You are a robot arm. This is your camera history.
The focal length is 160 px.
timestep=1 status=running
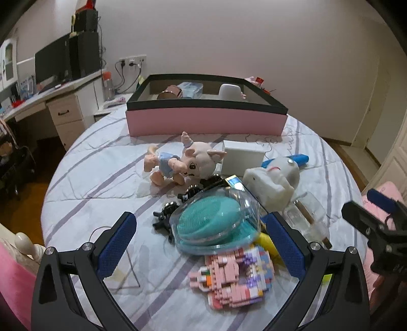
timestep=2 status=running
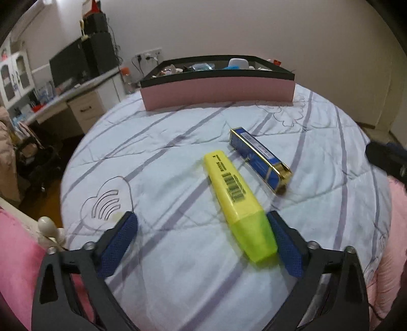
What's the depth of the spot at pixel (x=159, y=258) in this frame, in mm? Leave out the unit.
93

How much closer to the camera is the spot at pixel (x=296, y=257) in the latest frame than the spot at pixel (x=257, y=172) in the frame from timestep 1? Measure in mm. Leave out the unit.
85

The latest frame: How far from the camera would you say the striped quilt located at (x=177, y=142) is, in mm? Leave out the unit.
180

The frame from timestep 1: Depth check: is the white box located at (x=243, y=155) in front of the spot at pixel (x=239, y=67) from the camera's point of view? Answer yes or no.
Yes

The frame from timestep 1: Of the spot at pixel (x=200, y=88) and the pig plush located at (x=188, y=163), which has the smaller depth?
pig plush located at (x=188, y=163)

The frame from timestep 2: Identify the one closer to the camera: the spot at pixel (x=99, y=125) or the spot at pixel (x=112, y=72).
spot at pixel (x=99, y=125)

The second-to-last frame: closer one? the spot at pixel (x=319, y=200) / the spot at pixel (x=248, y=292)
spot at pixel (x=248, y=292)

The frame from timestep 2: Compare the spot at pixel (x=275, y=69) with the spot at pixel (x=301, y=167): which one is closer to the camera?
spot at pixel (x=301, y=167)

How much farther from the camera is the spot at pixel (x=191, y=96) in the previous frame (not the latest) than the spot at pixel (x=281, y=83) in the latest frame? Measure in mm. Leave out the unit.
118

